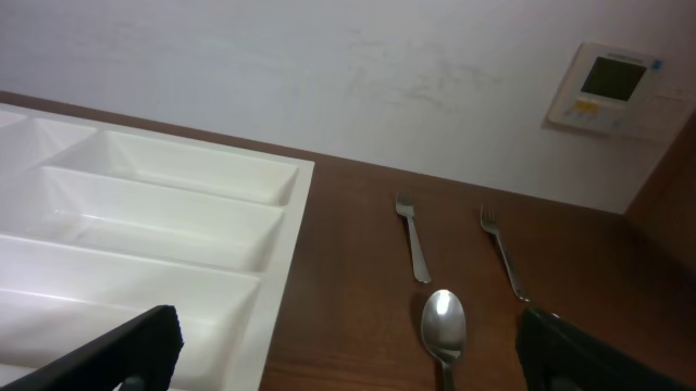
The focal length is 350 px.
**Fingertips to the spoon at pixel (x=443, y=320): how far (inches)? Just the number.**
9

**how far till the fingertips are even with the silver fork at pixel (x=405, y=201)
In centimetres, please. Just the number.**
40

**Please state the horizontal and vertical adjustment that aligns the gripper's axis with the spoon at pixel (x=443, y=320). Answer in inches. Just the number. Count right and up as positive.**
[3, -6]

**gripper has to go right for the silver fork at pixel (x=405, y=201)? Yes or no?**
yes

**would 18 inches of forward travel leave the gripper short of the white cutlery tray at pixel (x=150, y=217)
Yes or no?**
no

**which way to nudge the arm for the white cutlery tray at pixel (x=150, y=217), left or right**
left

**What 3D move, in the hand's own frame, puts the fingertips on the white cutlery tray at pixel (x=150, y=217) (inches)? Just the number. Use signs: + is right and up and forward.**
[-8, -4, 10]

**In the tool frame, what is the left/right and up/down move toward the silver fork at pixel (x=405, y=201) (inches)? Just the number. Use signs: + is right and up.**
[3, -6]

